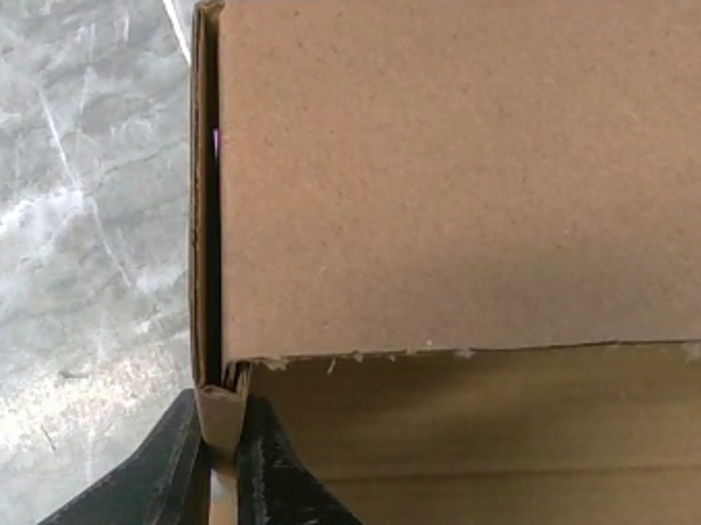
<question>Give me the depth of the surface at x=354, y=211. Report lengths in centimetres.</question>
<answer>The depth is 9.5 cm.</answer>
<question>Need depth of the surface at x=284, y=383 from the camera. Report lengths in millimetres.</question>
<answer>Close to 182 mm.</answer>
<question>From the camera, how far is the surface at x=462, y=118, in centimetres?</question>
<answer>Roughly 10.3 cm from the viewpoint.</answer>
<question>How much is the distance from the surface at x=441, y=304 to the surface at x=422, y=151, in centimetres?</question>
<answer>It comes to 2.0 cm.</answer>
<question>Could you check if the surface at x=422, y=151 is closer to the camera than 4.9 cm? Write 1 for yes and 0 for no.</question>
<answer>0</answer>
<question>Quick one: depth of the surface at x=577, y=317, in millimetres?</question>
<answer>Depth: 95 mm.</answer>
